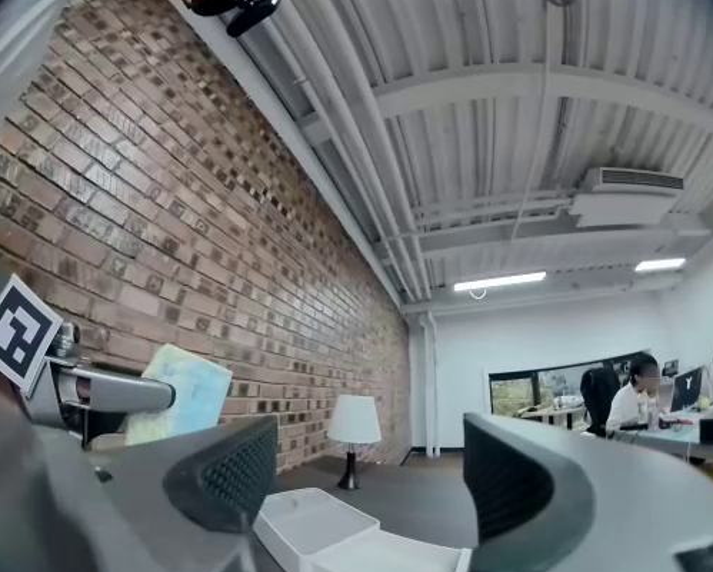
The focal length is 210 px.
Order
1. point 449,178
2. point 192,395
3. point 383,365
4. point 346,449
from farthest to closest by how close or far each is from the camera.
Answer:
point 383,365 → point 449,178 → point 346,449 → point 192,395

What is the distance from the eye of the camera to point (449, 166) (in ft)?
5.830

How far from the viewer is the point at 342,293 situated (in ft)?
5.063

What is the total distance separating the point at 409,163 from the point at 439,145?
31.0cm

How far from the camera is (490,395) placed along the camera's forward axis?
113.32 inches

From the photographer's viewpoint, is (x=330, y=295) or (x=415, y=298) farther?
(x=415, y=298)

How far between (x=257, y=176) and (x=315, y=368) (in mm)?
990

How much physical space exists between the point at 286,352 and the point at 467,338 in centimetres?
333.9

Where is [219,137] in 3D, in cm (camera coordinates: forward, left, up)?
(70.9, 54.7, 60.6)

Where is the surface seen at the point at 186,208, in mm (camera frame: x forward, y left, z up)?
(580, 541, 262)

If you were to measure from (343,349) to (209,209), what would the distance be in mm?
1126

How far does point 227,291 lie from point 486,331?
3.768m

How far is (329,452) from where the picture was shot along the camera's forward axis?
3.347 ft

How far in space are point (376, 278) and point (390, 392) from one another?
1349 millimetres

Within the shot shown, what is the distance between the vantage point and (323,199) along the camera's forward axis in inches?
59.30

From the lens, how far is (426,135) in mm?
1565

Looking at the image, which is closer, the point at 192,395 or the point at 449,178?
the point at 192,395

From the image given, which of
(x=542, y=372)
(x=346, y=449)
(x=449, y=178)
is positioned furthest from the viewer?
(x=542, y=372)

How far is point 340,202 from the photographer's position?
1742 mm

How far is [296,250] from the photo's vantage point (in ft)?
3.672

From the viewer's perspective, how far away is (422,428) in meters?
3.033

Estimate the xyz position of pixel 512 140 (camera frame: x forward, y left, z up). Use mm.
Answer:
(1411, -1282, 1264)

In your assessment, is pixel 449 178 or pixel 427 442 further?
pixel 427 442
